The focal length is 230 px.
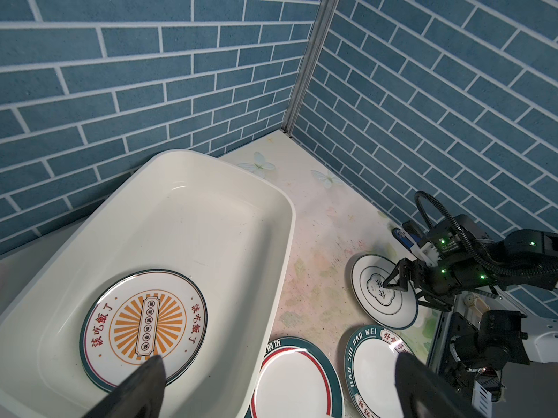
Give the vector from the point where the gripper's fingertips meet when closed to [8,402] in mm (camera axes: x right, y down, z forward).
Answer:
(-286, 132, 141)

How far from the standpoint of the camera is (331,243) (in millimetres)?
619

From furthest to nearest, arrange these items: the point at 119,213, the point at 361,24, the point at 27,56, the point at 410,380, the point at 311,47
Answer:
the point at 311,47 → the point at 361,24 → the point at 119,213 → the point at 27,56 → the point at 410,380

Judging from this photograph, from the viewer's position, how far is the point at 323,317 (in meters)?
0.486

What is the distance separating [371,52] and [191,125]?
20.40 inches

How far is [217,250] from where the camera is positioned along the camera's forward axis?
499 mm

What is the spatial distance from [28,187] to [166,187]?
21.4 cm

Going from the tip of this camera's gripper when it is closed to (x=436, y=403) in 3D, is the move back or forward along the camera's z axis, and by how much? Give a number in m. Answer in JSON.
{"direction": "back", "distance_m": 0.024}

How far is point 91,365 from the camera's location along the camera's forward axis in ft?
1.018

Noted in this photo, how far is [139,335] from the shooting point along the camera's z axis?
0.352 meters

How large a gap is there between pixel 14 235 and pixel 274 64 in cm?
66.4

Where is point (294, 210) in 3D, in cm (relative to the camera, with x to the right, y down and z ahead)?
(3.2, 0.7, 51.4)

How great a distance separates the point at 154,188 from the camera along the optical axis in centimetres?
50.0

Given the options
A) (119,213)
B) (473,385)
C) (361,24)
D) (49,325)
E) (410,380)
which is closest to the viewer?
(410,380)

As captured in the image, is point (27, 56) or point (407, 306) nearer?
point (27, 56)

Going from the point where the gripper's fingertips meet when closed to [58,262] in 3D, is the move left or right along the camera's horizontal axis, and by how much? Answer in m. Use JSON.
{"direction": "left", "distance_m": 0.310}

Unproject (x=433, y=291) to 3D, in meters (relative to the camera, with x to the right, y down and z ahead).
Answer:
(0.309, 0.156, 0.458)

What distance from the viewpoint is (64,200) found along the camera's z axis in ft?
1.430

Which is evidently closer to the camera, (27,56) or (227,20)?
(27,56)

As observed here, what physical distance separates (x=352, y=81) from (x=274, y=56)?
24.7 cm

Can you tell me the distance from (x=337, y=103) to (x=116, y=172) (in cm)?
65.3

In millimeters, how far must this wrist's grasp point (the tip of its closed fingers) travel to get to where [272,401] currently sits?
370

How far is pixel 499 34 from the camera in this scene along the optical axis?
51.9 cm

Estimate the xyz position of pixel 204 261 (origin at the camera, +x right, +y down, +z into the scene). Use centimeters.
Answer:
(-15.4, 10.4, 47.5)

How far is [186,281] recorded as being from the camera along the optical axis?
1.377 ft

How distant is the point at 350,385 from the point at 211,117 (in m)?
0.626

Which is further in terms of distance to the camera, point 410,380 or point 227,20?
point 227,20
